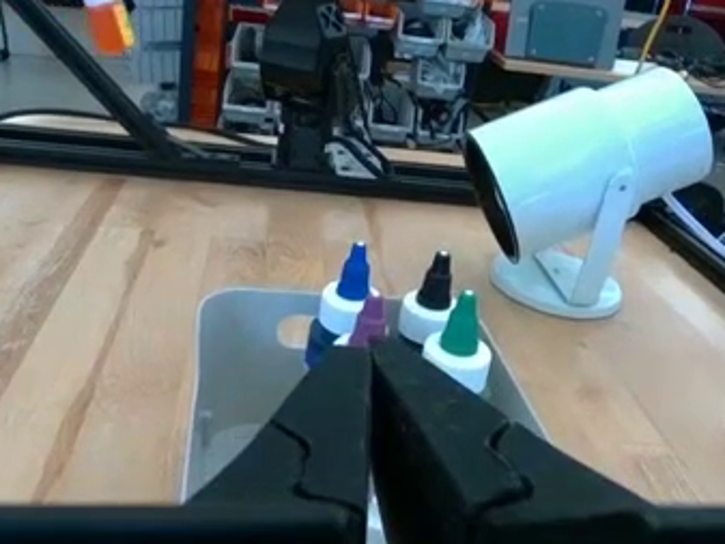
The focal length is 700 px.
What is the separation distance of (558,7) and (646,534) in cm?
235.0

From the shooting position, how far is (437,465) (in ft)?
0.230

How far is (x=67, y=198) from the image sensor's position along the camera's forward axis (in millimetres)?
606

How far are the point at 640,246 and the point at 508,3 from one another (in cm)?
171.7

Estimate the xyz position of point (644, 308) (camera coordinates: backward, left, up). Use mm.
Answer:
(-578, -222, -28)

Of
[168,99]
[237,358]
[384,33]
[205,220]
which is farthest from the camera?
[168,99]

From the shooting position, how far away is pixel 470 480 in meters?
0.065

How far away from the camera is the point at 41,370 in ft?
1.270

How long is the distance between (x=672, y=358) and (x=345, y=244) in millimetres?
263

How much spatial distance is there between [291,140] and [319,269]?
0.204 metres

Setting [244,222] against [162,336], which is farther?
[244,222]

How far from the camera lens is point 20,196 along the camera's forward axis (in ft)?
1.936

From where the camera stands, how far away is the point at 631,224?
29.50 inches

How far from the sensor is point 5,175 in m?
0.629

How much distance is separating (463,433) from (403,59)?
2.213 meters

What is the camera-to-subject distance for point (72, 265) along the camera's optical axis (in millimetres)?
501

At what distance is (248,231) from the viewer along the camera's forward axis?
0.602 meters

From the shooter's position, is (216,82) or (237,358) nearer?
(237,358)

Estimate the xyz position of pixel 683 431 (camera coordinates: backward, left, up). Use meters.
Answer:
(-0.437, -0.189, -0.094)

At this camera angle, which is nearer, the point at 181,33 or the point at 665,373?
the point at 665,373

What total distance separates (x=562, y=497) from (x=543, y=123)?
0.471 meters

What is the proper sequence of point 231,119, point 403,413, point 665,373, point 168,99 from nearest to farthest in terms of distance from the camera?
1. point 403,413
2. point 665,373
3. point 231,119
4. point 168,99

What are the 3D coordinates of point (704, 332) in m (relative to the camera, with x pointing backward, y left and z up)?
(-0.559, -0.259, -0.045)
